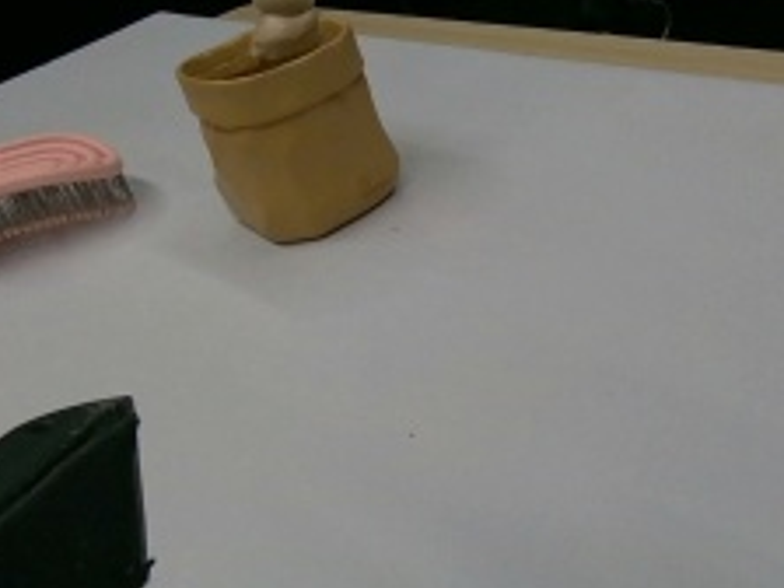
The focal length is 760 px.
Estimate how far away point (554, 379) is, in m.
0.252
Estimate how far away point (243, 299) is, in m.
0.319
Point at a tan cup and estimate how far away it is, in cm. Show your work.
Pixel: (295, 138)
Endpoints: (269, 66), (332, 233)
Size in pixels = sqrt((332 - 269)^2 + (233 - 66)^2) = 178 px
Real size ≈ 7.5 cm
Distance = focal length * real size / size in pixels = 760 * 7.5 / 178 = 32.0 cm
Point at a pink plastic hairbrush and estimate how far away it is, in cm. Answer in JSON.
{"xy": [33, 183], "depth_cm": 37.1}
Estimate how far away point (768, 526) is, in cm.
19.8
